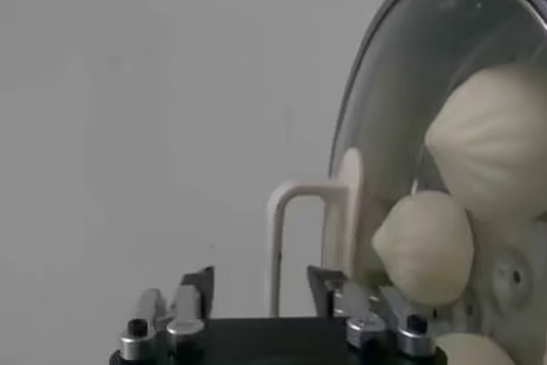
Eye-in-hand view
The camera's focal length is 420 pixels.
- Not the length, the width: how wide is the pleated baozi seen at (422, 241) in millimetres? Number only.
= 59
